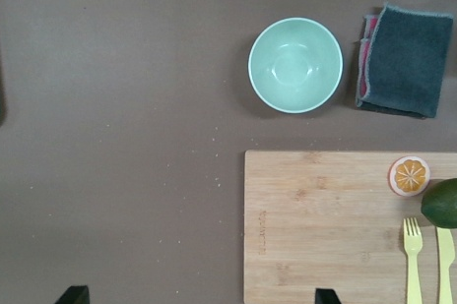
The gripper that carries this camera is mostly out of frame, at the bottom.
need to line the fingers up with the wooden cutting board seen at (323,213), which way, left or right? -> Right
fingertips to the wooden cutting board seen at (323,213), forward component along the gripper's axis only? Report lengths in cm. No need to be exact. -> Approximately 39 cm
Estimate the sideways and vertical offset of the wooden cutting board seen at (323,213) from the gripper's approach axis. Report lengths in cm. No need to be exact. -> Right: 15 cm / down: 7 cm
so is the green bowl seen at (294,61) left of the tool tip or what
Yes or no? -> No
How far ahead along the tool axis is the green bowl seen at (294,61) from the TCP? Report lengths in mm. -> Approximately 380 mm
